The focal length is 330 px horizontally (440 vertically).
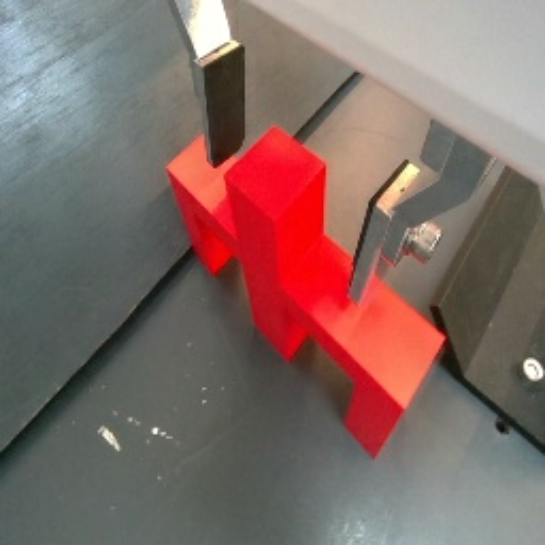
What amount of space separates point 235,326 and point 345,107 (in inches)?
7.43

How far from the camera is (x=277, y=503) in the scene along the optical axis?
17.4cm

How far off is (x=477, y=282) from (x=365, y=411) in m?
0.09

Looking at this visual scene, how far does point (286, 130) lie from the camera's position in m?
0.28

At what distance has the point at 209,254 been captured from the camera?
0.23m

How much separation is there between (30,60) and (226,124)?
13.4cm

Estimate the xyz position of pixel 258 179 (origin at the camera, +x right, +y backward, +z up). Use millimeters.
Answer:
(-3, -134, 29)

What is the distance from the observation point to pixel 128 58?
0.729 feet

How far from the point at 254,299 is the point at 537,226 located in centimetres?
19.6

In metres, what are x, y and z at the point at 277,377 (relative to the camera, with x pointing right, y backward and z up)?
(0.007, -0.203, -0.047)

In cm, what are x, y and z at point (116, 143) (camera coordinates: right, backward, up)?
(-9.9, -21.8, 6.5)

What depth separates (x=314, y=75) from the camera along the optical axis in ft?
0.96

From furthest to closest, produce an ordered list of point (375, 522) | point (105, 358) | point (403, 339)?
point (105, 358)
point (375, 522)
point (403, 339)

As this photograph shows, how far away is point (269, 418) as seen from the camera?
0.19 m

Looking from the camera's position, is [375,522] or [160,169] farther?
[160,169]

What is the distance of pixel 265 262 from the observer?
153 mm

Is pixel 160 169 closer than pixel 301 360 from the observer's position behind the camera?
No

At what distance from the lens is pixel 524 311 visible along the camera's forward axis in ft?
0.65

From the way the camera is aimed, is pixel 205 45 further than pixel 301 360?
No

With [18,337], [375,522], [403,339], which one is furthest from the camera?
[18,337]

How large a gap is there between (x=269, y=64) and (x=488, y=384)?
0.752 ft

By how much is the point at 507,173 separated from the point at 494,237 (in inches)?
1.36

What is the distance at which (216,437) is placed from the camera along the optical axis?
191 millimetres
